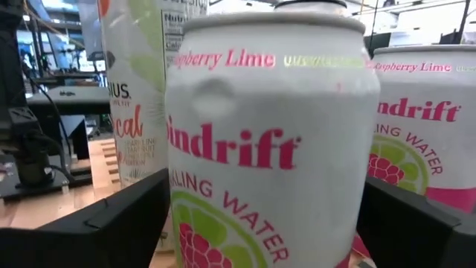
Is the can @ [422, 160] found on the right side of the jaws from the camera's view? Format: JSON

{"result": true}

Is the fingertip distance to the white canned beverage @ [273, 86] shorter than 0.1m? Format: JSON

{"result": true}

